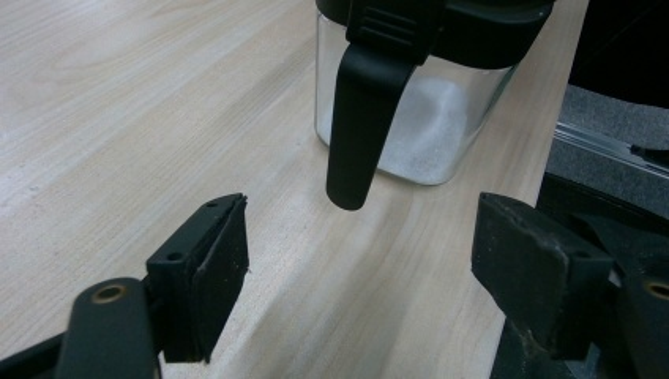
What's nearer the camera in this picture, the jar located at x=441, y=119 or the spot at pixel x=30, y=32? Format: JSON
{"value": "jar located at x=441, y=119"}
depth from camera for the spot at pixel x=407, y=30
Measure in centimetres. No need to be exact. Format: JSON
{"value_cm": 9}
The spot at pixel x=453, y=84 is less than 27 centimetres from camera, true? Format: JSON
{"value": true}
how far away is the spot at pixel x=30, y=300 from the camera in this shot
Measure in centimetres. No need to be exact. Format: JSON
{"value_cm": 12}
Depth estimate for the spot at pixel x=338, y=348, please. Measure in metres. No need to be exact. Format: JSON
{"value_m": 0.12}
